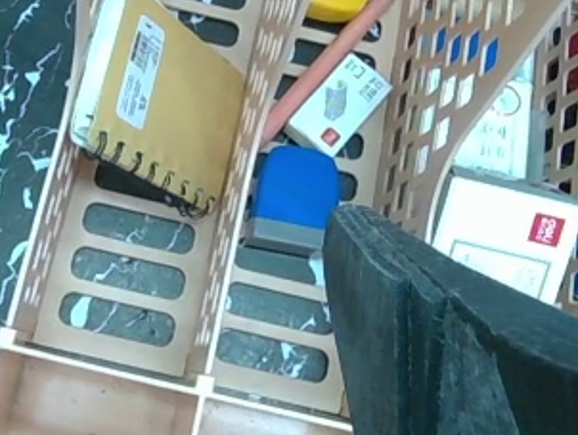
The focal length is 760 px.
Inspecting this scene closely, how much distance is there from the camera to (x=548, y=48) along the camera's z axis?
439mm

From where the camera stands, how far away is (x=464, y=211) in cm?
32.4

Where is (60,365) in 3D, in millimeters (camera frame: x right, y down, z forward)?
(-112, 72, 366)

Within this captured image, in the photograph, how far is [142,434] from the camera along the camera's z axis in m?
0.372

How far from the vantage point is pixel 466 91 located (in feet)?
1.064

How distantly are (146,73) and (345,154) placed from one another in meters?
0.131

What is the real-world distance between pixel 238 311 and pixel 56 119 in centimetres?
14.0

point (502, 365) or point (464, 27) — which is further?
point (464, 27)

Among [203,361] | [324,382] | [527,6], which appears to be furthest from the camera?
[324,382]

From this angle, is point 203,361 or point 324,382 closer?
point 203,361

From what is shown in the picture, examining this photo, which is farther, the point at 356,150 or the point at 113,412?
the point at 356,150

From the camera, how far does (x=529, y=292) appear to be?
0.332 m

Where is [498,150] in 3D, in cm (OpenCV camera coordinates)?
(10.1, -3.4, 38.6)

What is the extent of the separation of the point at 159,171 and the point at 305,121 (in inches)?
3.58

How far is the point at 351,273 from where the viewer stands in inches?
5.27

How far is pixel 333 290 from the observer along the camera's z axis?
14.8cm

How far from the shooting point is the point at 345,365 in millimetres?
140

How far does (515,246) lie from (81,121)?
0.613 feet

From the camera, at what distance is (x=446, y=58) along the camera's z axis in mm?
357

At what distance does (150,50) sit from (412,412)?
10.36 inches

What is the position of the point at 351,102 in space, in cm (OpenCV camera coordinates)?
(3.2, -6.2, 40.6)

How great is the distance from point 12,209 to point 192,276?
0.100m

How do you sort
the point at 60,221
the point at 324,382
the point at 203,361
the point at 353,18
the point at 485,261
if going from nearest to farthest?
the point at 203,361
the point at 485,261
the point at 60,221
the point at 324,382
the point at 353,18
